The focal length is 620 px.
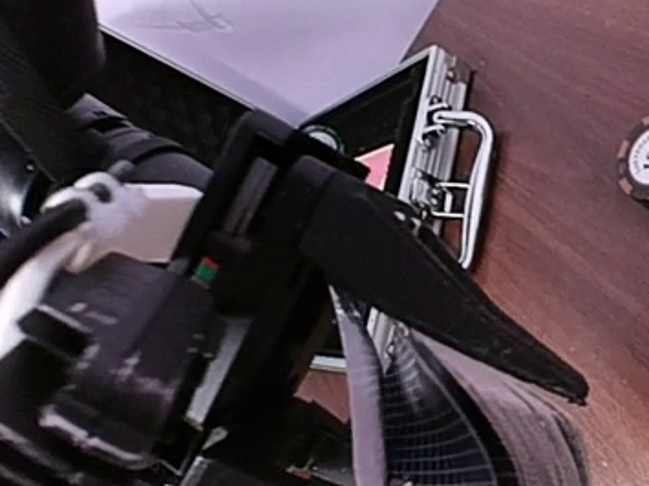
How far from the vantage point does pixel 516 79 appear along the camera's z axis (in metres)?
0.343

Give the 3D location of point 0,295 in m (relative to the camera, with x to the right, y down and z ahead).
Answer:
(-0.042, 0.007, 0.072)

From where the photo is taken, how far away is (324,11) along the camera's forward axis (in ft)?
1.690

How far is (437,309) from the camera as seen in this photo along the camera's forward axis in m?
0.132

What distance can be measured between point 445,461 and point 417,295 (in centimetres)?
3.7

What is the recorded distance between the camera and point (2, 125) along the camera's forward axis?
0.490 ft

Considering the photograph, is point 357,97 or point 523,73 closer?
point 523,73

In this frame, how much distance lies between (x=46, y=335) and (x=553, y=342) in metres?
0.233

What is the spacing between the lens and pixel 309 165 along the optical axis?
13.6 cm

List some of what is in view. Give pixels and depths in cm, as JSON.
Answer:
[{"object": "top card", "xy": [408, 432], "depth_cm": 11.9}]

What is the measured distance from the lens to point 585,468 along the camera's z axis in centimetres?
11.5

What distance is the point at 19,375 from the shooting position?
67mm

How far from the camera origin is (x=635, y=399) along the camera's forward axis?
210mm

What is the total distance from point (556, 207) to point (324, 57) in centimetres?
31.8

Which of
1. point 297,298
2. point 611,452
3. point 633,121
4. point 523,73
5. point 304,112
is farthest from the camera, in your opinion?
point 304,112

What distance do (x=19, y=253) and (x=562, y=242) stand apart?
0.810 ft

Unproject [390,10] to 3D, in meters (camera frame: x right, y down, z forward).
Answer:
(0.057, -0.206, 0.521)

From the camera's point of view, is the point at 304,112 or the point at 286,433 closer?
the point at 286,433
